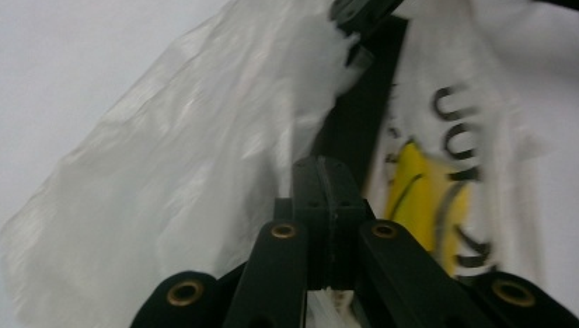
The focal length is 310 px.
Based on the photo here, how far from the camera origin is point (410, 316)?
0.160 ft

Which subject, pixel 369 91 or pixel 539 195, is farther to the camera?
pixel 539 195

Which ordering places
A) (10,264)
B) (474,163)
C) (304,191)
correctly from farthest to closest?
(474,163)
(10,264)
(304,191)

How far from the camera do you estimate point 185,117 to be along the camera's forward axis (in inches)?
8.08

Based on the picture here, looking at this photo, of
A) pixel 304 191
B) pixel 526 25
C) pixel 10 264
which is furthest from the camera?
pixel 526 25

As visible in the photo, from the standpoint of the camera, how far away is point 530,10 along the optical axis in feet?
0.971

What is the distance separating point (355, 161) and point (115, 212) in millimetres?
139

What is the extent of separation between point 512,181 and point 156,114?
244 mm

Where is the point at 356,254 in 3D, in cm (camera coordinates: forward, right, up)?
(7.7, 1.7, -2.3)

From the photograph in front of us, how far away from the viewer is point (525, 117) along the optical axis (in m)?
0.237

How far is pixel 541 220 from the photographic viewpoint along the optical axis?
201 millimetres

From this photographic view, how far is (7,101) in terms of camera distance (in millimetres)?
207

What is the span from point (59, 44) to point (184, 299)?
10.44 inches

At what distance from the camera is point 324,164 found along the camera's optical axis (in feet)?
0.318

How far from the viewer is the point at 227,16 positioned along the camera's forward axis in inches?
9.91

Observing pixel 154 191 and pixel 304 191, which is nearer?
pixel 304 191

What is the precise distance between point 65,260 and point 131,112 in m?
0.098

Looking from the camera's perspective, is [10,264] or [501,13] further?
[501,13]

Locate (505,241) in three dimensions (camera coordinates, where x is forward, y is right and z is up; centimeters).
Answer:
(18.3, 13.0, -4.7)

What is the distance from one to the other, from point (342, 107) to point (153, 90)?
136 millimetres

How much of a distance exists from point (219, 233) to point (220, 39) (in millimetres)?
156

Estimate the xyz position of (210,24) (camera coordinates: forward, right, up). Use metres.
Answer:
(0.252, -0.066, 0.116)

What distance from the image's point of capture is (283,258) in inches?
2.48
